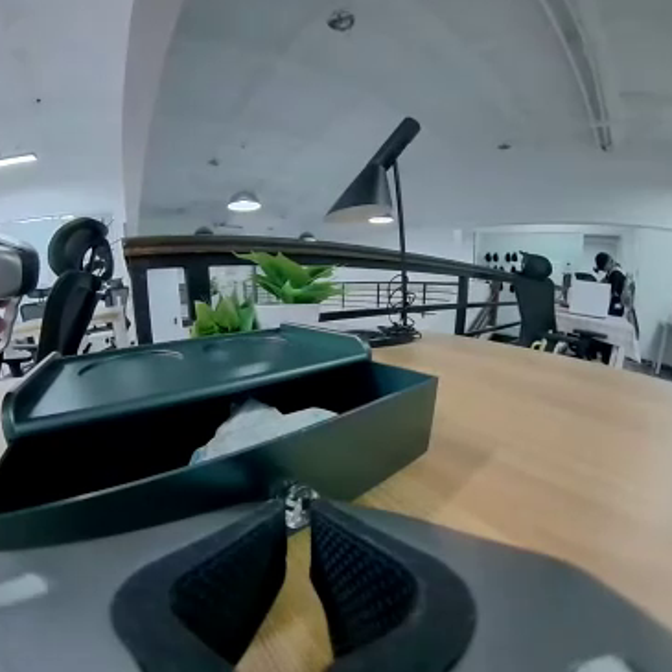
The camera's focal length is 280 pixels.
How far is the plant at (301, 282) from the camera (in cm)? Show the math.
True size ≈ 13.1 cm
Edge pixels: (256, 272), (339, 291)
Size in the image = √((339 − 256)² + (291 − 272)²) = 85 px
Distance from the camera = focal length × true size / size in the image = 280 × 13.1 / 85 = 43.2 cm
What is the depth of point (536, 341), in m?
1.523
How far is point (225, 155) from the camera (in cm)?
388.3
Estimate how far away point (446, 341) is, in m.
0.621
